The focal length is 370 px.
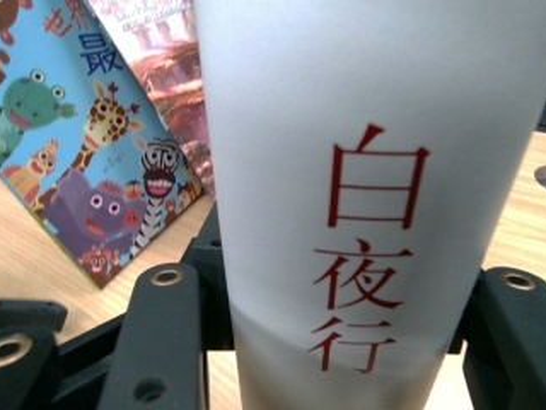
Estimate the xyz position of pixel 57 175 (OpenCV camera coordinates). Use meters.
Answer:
(-0.148, -0.021, 0.259)

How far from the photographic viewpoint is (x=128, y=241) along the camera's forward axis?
0.308 metres

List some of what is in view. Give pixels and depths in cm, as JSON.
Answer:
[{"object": "animal-cover book", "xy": [72, 128], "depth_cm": 26.4}]

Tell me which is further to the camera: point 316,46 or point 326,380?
point 326,380

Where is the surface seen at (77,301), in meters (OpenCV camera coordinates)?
(-0.151, 0.075, 0.291)

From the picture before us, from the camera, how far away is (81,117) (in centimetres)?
26.7

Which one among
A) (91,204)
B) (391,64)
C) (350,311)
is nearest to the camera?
(391,64)

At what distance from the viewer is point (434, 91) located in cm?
4.0

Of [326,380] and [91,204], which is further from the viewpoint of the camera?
[91,204]

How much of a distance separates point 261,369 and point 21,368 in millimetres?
43

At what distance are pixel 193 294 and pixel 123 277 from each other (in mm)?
259

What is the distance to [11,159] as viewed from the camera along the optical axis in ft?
0.779

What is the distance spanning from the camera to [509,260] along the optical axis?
277 mm

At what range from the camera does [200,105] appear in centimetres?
27.2

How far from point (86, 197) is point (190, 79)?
4.54 inches

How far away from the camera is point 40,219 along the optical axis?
25.5cm

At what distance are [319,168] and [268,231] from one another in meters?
0.014

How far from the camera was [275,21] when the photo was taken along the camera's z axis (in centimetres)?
4.0
